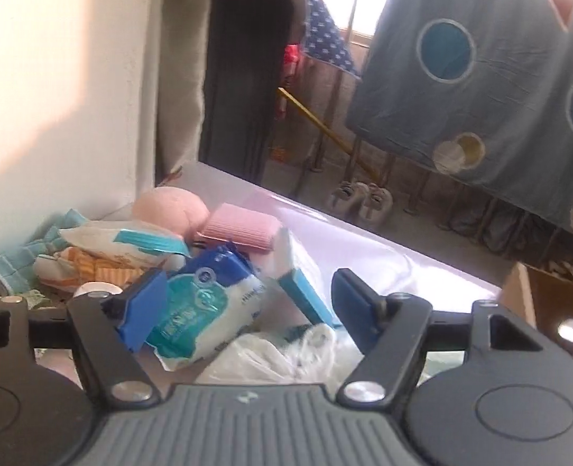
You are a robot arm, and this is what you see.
Question: depth of the spot near <205, 310>
Report lengths in centimetres. Digits only.
Answer: 37

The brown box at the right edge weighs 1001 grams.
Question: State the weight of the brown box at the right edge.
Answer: The brown box weighs 1001 grams.

Question: Can you tell me which is farther away, point <77, 116> or point <515, 46>?
Answer: point <515, 46>

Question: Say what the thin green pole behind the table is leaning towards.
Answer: The pole is yellow, not green.

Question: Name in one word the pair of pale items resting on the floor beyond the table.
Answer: Footwear

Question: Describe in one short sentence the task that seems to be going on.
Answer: The gripper seems to be picking up or sorting items from a pile on a table.

